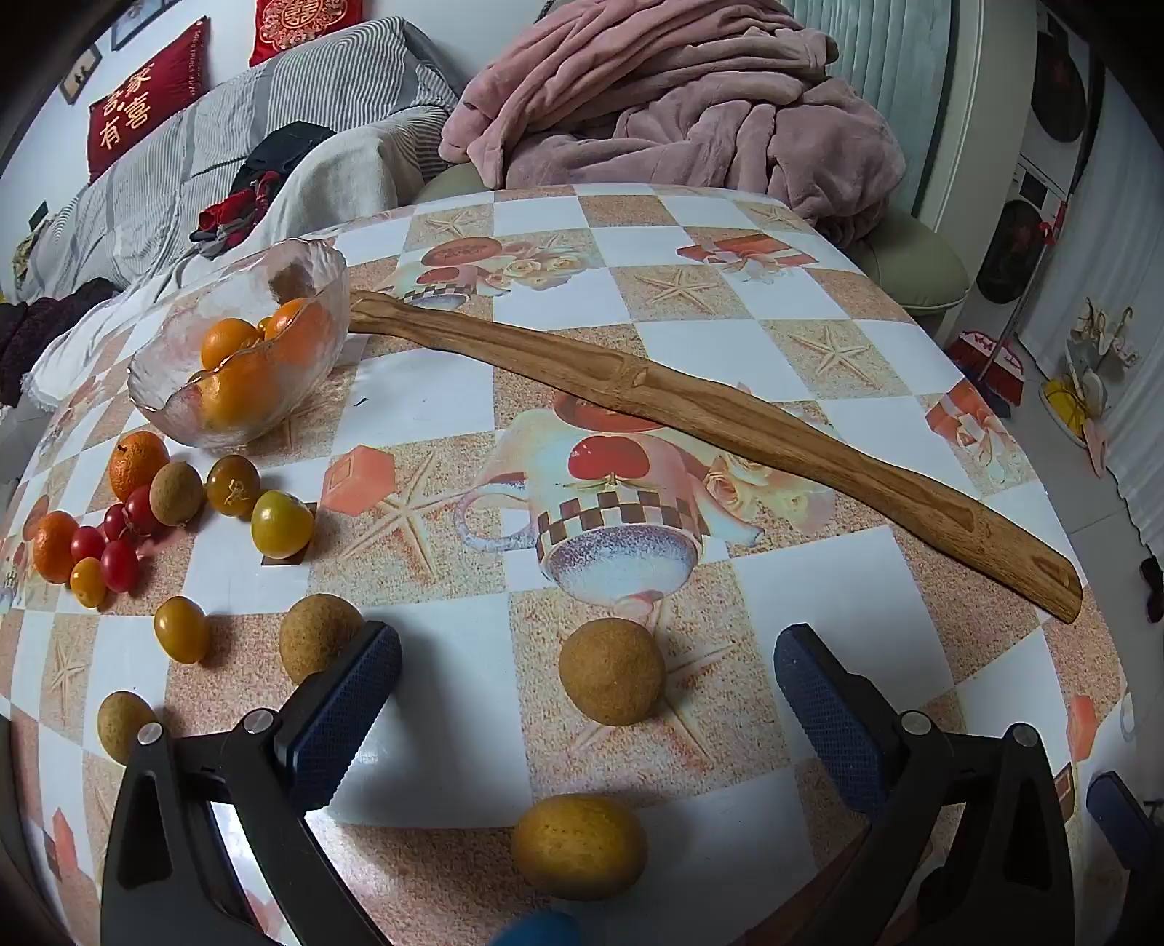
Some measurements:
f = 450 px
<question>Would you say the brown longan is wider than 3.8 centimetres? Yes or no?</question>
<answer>No</answer>
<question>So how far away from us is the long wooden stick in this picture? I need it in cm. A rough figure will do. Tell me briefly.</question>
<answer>15 centimetres.</answer>
